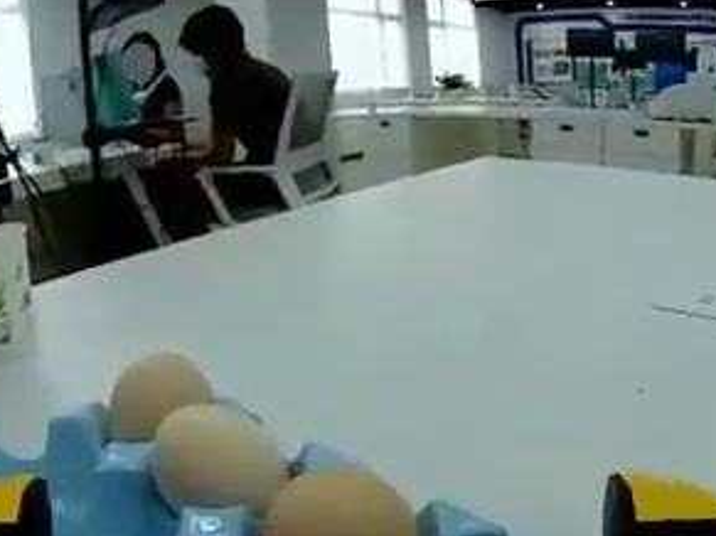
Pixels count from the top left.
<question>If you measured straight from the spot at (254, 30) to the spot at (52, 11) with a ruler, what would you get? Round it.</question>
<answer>1.88 m</answer>
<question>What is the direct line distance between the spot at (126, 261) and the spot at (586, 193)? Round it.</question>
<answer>0.58 m</answer>
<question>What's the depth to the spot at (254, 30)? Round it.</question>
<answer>3.92 m</answer>
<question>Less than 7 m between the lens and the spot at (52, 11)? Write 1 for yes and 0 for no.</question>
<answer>1</answer>
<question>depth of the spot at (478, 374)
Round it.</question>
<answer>0.26 m</answer>
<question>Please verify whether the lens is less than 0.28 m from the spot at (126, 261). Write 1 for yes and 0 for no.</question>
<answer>0</answer>
